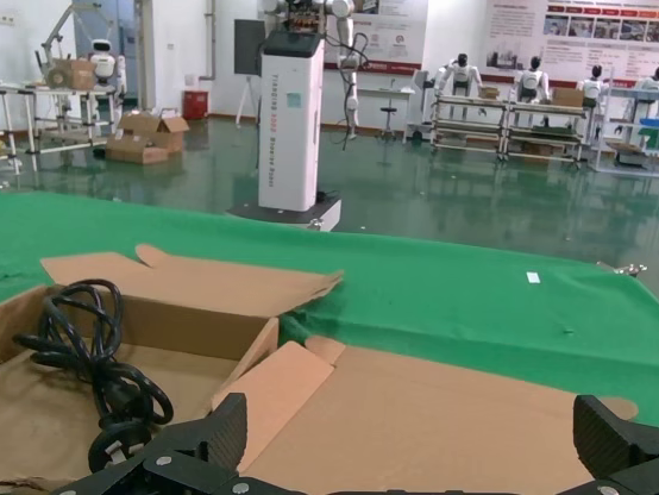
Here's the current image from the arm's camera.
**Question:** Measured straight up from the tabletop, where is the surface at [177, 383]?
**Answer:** Around 0.0 cm

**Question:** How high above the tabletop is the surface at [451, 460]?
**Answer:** Around 2.3 cm

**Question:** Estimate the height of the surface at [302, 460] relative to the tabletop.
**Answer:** Around 3.0 cm

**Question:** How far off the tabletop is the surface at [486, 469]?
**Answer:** Around 2.2 cm

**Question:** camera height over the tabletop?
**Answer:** Around 27.6 cm

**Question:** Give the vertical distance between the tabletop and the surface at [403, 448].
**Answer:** Around 2.3 cm

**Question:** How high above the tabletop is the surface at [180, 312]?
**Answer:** Around 4.1 cm

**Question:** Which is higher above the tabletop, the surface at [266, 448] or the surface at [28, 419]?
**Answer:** The surface at [266, 448]

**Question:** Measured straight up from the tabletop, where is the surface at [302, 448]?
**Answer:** Around 2.8 cm

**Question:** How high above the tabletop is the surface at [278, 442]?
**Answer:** Around 2.8 cm

